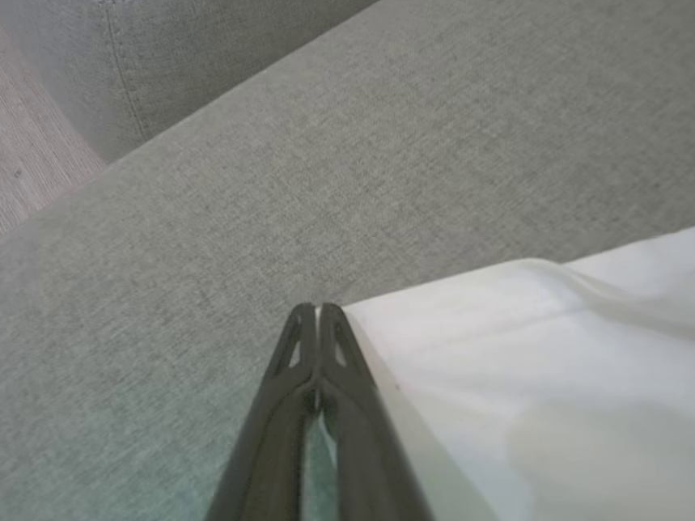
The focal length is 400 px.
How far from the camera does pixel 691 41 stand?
13.0 cm

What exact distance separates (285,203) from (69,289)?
7.5 centimetres

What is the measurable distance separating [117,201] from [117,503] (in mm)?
96

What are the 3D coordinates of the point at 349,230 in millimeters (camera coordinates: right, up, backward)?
(0, 8, -109)

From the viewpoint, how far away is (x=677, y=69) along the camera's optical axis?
12.5cm

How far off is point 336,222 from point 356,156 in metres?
0.023

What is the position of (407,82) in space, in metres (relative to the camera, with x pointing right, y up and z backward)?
(0.019, 0.058, -0.133)

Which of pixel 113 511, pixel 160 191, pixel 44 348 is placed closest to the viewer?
pixel 113 511

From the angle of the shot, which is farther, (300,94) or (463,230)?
(300,94)

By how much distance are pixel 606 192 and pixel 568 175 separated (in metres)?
0.010

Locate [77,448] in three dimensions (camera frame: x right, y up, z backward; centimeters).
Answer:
(-6.8, -4.7, -9.0)

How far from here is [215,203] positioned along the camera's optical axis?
0.127 m

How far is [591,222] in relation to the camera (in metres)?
0.105

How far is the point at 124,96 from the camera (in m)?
0.218

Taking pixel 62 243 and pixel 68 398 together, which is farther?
pixel 62 243

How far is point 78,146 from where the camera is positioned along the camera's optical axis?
53.1cm

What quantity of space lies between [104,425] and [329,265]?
0.071 meters

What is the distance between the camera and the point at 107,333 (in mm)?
107

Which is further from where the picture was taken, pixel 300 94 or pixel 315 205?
pixel 300 94

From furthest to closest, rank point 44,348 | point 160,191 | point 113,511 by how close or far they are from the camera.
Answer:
point 160,191, point 44,348, point 113,511

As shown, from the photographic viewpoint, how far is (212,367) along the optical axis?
9.6 centimetres

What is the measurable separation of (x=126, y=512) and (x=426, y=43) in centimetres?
16.4

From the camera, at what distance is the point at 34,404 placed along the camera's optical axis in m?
0.096
